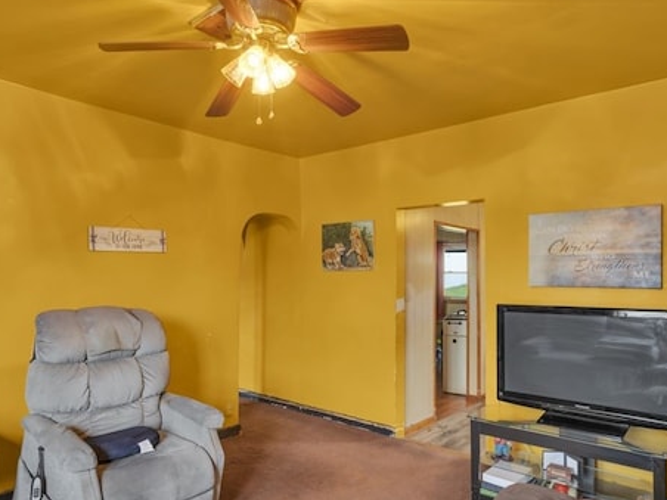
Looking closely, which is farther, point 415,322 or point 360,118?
point 415,322

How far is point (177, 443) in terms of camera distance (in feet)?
8.71

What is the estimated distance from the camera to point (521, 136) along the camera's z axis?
146 inches

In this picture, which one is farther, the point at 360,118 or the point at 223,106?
the point at 360,118

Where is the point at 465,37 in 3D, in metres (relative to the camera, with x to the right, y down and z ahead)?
(0.65, -1.05, 2.56)

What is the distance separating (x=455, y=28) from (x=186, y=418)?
247 cm

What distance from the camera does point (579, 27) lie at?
8.14 feet

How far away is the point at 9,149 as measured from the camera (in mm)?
3049

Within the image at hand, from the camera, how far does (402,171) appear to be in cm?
436

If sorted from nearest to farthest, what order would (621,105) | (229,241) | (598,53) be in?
(598,53)
(621,105)
(229,241)

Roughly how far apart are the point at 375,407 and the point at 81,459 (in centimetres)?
281

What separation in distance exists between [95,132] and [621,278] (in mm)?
3647

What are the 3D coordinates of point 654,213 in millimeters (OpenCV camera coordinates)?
(1951, -218, 3135)

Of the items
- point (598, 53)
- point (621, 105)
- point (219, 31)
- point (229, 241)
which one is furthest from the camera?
point (229, 241)

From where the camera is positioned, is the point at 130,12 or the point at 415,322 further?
the point at 415,322

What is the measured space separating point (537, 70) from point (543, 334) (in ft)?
5.31

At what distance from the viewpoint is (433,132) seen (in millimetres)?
4153

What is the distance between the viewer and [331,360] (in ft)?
15.7

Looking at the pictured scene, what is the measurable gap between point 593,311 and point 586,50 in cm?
149

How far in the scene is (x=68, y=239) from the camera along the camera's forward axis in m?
3.30

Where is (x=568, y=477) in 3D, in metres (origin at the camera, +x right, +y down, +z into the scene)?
(1.41, 1.37, 2.99)

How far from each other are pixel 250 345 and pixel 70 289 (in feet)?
8.61

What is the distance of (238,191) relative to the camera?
4454 millimetres
